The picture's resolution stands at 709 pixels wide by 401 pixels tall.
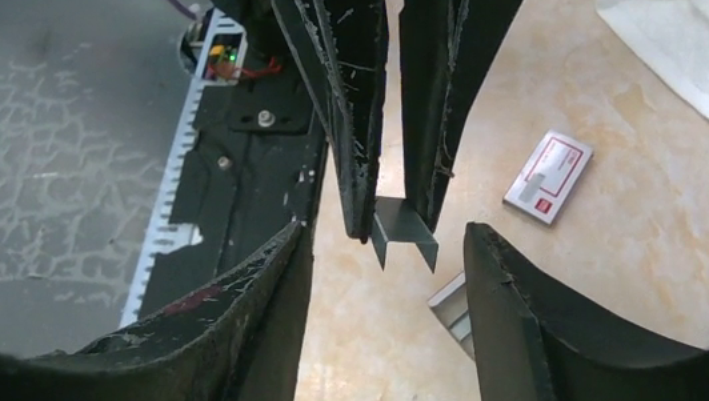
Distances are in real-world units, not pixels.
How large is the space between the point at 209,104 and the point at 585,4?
1.120ft

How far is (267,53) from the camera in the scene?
0.501 m

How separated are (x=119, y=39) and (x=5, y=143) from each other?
0.137 m

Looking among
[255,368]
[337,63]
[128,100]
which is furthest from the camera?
[128,100]

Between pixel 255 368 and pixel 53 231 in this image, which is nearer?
pixel 255 368

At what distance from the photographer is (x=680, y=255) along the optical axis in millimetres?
385

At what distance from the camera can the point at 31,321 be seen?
1.521 feet

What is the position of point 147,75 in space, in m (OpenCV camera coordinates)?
(-0.190, -0.116, 0.541)

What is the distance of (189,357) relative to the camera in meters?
0.069

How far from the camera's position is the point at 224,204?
1.533ft

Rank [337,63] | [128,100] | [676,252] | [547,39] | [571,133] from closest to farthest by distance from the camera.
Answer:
[337,63], [676,252], [571,133], [547,39], [128,100]

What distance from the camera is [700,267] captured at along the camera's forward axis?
0.379m

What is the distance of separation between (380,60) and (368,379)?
0.314 m

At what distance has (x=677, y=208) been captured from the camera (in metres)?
0.398

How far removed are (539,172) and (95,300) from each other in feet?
1.142

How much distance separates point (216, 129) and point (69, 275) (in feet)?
0.522

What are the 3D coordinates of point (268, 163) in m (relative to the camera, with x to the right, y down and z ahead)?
(-0.069, -0.031, 0.477)

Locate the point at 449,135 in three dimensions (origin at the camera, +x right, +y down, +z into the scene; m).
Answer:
(0.024, -0.016, 0.140)

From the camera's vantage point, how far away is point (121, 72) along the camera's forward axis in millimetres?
548

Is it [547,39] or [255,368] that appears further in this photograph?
[547,39]

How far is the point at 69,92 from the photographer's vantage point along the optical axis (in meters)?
0.550

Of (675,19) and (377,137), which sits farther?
(675,19)

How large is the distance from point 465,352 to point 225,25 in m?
0.364
